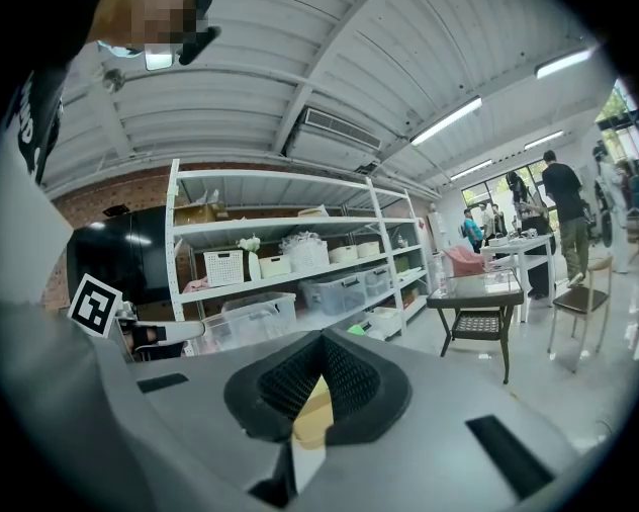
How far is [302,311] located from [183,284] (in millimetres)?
1209

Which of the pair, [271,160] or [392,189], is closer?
[271,160]

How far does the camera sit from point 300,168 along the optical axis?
6.833 feet

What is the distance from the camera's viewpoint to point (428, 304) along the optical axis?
89.2 cm

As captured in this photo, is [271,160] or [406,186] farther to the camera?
[406,186]

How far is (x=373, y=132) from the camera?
1.95 meters

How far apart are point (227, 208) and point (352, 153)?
1.86 metres

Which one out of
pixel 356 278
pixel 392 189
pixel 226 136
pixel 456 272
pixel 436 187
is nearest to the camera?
pixel 356 278

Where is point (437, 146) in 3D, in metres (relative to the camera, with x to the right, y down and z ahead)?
(2.398, -2.246, 2.228)

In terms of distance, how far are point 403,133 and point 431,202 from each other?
11.929 ft

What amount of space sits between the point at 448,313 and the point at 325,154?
279.8 cm

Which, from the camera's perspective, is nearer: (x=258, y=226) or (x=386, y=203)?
(x=258, y=226)

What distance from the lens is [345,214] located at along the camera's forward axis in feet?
7.31

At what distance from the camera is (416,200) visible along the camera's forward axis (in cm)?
395.0

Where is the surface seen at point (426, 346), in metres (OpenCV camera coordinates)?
(1.062, 0.910, 1.206)

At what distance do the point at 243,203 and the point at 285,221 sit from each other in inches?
28.70

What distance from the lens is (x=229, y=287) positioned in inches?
33.44

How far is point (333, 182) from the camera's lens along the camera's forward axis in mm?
1453

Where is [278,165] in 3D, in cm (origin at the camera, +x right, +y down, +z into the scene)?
(-57.0, -125.1, 189.4)

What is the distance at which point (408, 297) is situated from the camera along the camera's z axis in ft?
6.59

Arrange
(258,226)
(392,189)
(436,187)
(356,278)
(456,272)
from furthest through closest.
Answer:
(436,187)
(392,189)
(456,272)
(356,278)
(258,226)

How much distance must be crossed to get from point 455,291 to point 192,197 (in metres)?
2.19

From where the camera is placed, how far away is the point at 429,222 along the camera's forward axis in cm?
406.6
